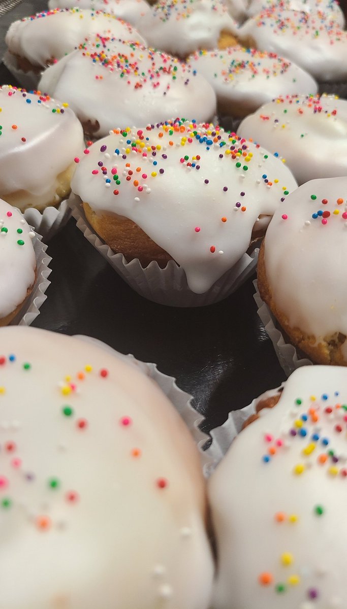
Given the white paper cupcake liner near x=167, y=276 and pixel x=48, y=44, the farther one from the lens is pixel x=48, y=44.
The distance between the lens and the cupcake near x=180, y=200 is 20.7 centimetres.
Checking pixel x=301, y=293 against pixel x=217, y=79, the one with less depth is pixel x=301, y=293.
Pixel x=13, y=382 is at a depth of 15.2 centimetres.
